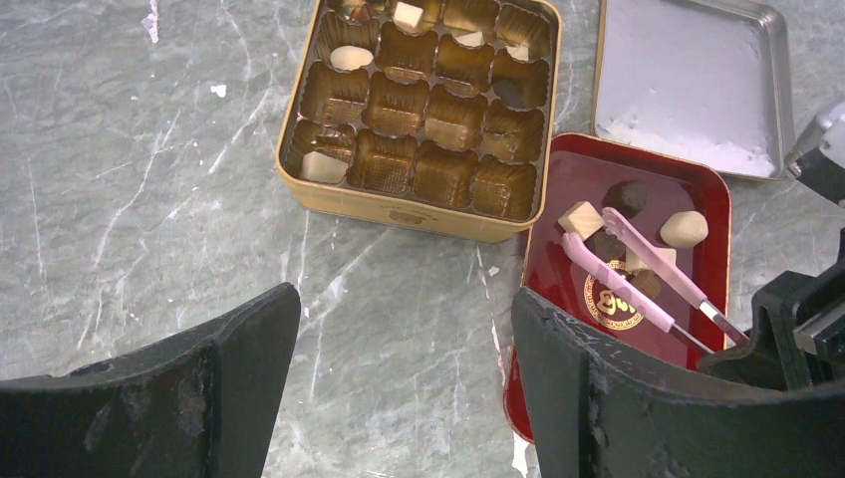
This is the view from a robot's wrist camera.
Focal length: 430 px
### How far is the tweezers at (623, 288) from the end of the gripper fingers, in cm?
approx. 22.8 centimetres

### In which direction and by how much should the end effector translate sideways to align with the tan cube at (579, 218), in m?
0.129 metres right

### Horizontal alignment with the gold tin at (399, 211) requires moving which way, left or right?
left

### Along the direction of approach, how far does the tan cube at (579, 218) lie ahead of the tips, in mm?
approx. 147 millimetres

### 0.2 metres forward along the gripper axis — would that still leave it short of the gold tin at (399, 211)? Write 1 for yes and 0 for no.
0

